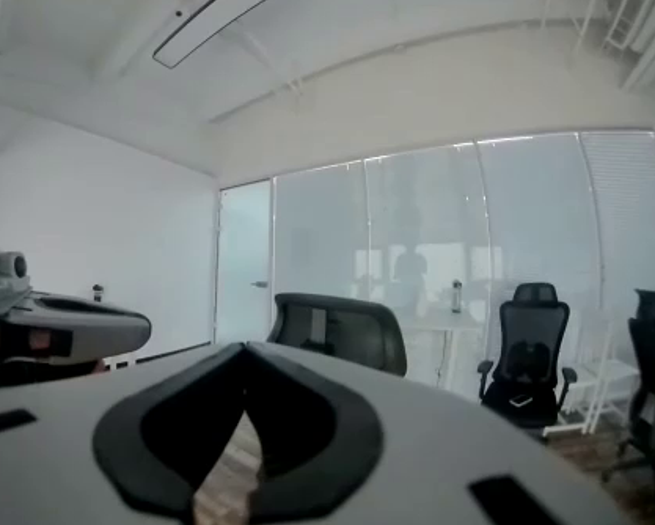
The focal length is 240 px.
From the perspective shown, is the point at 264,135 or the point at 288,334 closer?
the point at 288,334

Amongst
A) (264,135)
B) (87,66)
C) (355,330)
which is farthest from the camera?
(264,135)

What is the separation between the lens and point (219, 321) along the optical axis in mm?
3081

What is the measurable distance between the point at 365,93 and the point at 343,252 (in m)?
1.792

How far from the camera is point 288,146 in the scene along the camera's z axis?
2.687 meters

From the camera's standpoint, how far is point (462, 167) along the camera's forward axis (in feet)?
6.801

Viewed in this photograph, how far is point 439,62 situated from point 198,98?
9.451 ft

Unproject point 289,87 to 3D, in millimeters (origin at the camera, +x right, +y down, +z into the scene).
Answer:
(-359, -2197, 2507)

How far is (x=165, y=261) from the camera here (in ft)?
7.759

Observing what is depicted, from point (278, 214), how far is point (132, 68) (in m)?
2.456

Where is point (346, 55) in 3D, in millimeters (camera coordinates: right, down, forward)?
(346, -2175, 2065)

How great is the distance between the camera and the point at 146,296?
2.145 metres

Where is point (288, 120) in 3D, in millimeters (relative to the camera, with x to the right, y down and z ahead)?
(-421, -1804, 2679)

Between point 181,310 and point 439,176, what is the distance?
320.5 centimetres

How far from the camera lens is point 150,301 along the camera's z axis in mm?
2187

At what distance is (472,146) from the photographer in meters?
2.030

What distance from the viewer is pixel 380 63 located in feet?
7.416

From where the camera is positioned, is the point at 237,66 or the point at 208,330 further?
the point at 208,330

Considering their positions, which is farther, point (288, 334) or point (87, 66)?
point (87, 66)

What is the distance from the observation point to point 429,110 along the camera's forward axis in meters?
2.141

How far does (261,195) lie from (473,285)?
2467mm

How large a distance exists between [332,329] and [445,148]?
2.293 metres

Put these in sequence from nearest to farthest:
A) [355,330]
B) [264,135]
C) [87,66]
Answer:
[355,330], [87,66], [264,135]
